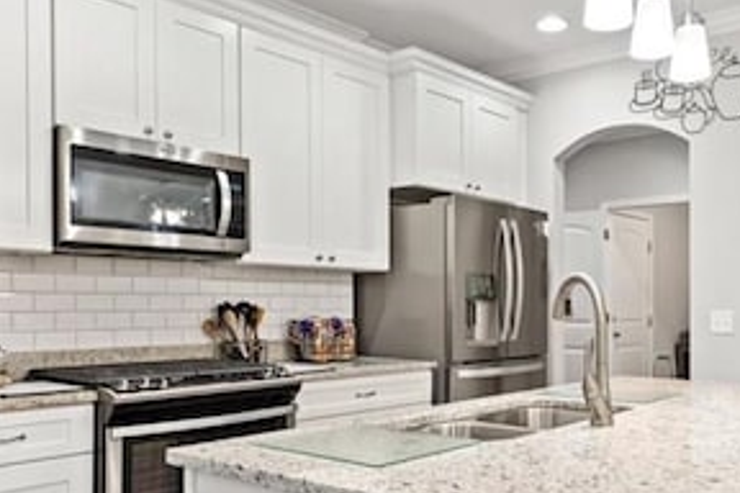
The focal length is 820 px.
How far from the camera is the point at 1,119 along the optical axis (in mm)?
3011

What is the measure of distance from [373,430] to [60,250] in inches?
67.6

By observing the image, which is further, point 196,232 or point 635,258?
point 635,258

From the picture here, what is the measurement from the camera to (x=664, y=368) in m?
7.09

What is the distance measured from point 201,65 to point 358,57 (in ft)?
3.10

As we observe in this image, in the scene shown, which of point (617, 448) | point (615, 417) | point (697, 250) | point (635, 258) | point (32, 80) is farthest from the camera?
point (635, 258)

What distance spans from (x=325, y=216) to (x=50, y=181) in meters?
1.31

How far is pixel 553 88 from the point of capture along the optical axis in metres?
4.98

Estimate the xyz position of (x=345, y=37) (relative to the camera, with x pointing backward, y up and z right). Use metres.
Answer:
(-4.48, 1.09, -0.10)

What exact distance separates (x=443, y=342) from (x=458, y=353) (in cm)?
10

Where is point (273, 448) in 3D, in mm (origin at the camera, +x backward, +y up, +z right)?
(-1669, -409, -187)

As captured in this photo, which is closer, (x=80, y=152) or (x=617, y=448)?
(x=617, y=448)

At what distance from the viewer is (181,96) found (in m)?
3.52

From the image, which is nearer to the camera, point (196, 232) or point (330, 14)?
point (196, 232)

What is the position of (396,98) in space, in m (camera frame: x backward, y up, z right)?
(-4.40, 0.76, 0.16)

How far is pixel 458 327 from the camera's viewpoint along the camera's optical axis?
163 inches

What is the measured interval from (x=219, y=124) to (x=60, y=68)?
675 millimetres

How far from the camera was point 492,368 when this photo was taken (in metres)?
4.30

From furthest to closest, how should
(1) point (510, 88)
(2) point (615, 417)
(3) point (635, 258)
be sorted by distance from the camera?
(3) point (635, 258)
(1) point (510, 88)
(2) point (615, 417)

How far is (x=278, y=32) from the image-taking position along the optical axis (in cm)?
387

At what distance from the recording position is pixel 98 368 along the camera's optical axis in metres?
3.32

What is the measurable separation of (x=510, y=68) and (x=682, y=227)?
3.28m

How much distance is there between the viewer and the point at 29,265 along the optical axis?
11.0 ft
